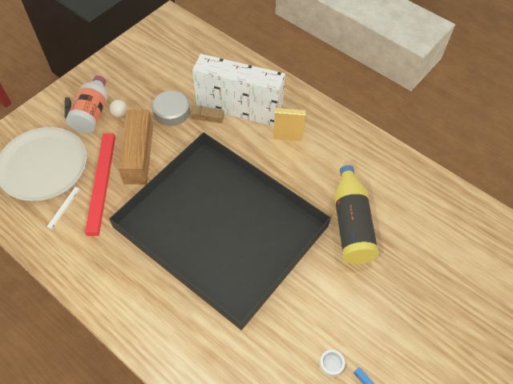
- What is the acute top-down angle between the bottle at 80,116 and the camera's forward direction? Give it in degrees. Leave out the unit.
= 9
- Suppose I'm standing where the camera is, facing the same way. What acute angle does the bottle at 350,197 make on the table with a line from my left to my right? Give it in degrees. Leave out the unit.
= 87
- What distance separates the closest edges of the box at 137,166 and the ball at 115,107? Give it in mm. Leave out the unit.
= 29
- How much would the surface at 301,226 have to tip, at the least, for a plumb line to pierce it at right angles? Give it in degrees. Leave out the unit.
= 0
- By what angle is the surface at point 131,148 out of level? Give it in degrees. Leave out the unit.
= 0
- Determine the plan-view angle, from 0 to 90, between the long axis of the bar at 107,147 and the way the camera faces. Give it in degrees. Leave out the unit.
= 2
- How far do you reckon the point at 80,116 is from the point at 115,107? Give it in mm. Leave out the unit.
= 85
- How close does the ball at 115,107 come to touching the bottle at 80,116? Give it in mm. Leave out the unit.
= 13
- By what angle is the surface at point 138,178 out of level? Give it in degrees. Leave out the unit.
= 90
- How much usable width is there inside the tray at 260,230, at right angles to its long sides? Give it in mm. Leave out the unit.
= 280
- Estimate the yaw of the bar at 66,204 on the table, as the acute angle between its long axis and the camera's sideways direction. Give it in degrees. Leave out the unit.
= 67
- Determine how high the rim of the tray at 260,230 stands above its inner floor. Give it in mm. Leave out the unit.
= 37
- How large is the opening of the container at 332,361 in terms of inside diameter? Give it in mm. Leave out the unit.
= 35
